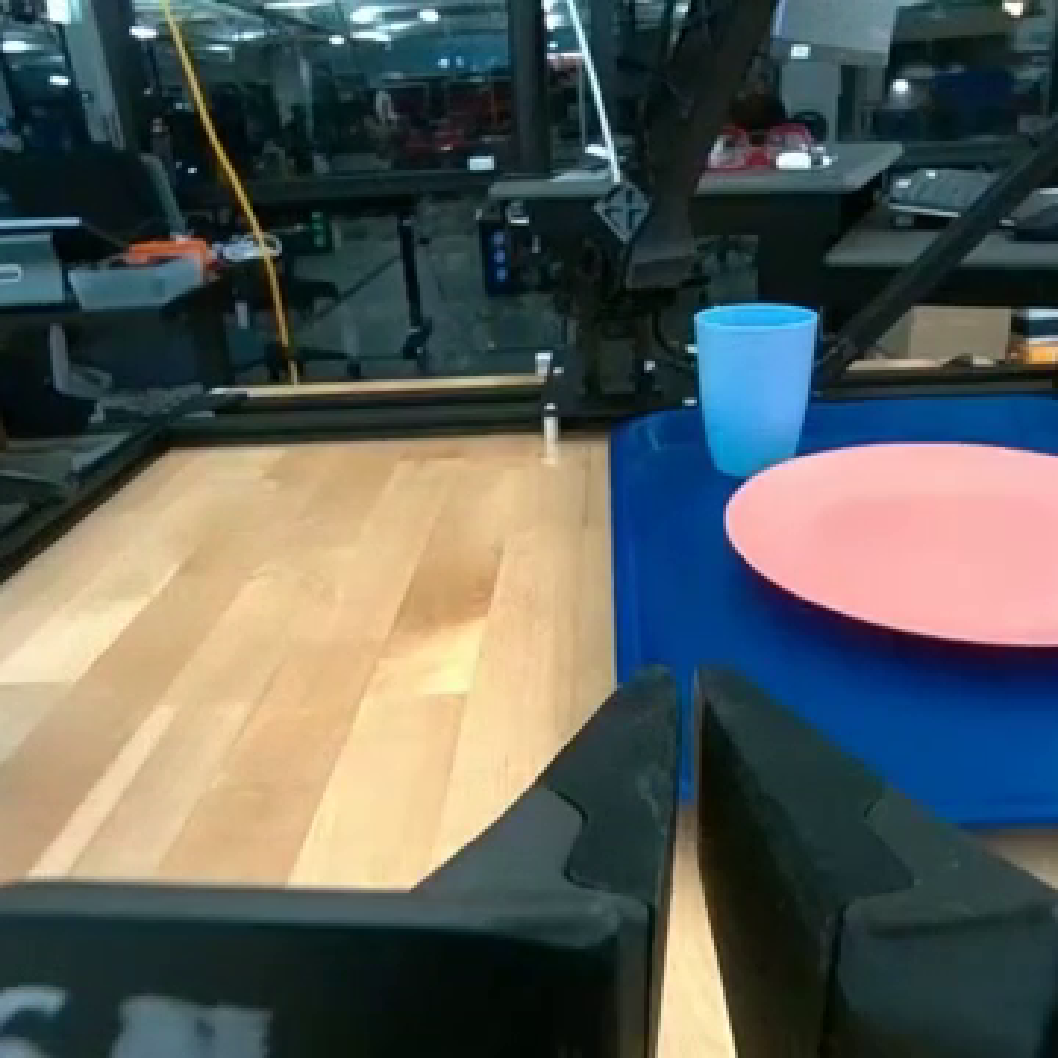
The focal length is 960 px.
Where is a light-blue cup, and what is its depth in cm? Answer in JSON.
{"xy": [753, 383], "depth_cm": 62.3}
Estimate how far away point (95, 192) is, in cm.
211.5
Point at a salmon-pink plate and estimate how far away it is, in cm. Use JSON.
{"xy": [980, 542], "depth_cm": 54.2}
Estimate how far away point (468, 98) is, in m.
3.294
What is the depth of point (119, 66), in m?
2.903
